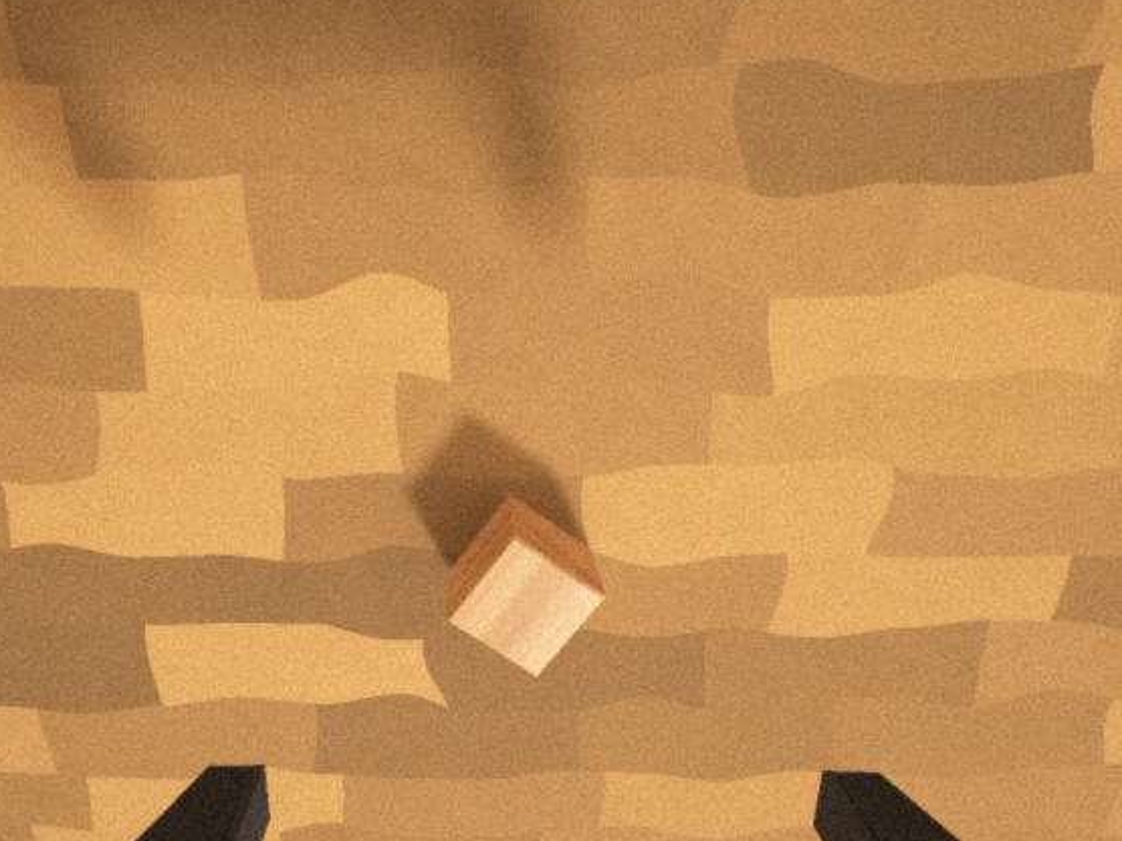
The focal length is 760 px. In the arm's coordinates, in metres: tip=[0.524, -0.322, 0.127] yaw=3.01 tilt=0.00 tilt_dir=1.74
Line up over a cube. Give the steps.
Cube: pixel (523, 585)
Where the gripper would land: (520, 584)
Gap right in the image ≈ 0.001 m
Gap up in the image ≈ -0.001 m
Image right, in the arm's axes = (cos(yaw), sin(yaw)) = (cos(3.01), sin(3.01)) = (-0.991, 0.131)
Image up, in the arm's axes = (-sin(yaw), cos(yaw)) = (-0.131, -0.991)
Move = gap right × image right + gap up × image up = 0.001 × (-0.991, 0.131) + (-0.001) × (-0.131, -0.991) = (-0.001, 0.001) m
Goal = tip + move = (0.524, -0.322) + (-0.001, 0.001) = (0.523, -0.321) m
Distance to move = √((-0.001)² + 0.001²) = 0.001 m
Lined up already (within 0.02 m)? 0.001 < 0.02, so yes
